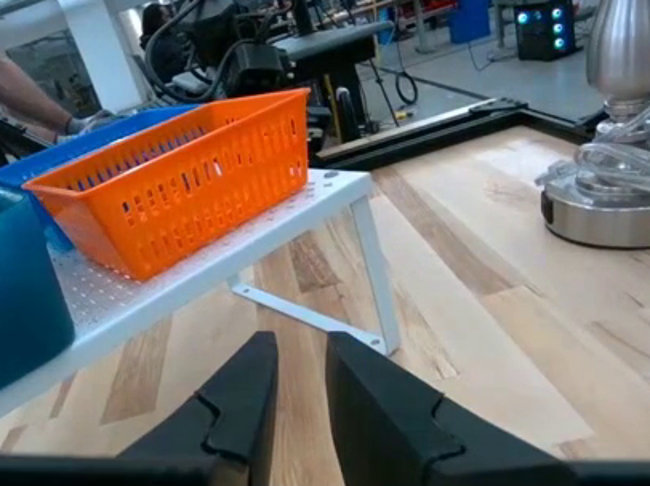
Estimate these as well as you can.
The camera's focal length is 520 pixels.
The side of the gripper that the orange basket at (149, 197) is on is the left.
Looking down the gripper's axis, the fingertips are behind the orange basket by 15.6 cm.
